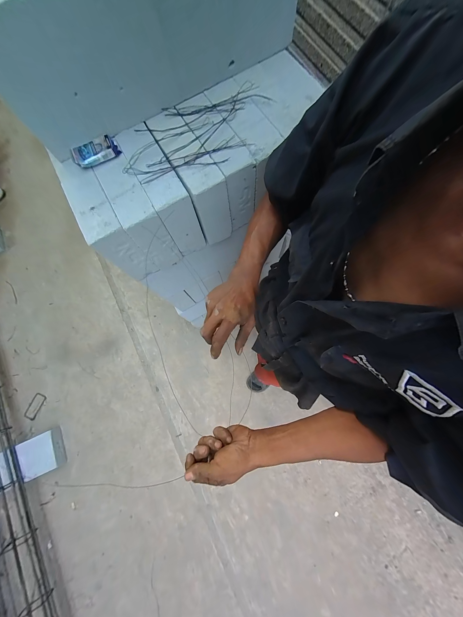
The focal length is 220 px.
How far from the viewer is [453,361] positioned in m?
0.155

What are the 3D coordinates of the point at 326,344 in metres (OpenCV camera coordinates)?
(0.119, 0.045, 0.271)

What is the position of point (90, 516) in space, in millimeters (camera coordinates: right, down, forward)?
(-765, 1131, 1180)

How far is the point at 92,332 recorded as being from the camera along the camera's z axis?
1.456 meters

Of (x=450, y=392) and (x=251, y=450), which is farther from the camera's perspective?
(x=251, y=450)

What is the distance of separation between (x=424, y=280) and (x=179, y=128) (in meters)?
0.558

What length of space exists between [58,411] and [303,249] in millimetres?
1722

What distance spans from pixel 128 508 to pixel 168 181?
5.224 ft

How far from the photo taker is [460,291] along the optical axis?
5.45 inches

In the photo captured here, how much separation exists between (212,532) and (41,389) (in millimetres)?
1328

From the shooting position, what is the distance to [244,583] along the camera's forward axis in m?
1.088

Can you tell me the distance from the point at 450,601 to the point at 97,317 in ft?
7.993

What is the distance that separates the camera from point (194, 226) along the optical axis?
0.532m

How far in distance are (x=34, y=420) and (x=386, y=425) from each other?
6.006ft

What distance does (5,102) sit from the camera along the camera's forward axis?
0.439m

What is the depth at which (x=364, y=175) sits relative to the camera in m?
0.141

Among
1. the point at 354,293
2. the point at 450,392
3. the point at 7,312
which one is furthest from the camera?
the point at 7,312

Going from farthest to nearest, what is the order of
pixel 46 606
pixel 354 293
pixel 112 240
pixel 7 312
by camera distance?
pixel 7 312 → pixel 46 606 → pixel 112 240 → pixel 354 293

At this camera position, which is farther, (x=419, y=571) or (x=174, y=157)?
(x=419, y=571)

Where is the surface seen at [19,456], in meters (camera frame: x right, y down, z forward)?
(-1.195, 0.834, 1.219)

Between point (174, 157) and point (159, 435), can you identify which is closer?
point (174, 157)

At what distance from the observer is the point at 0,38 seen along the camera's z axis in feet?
1.079

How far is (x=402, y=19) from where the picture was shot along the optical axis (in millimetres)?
164
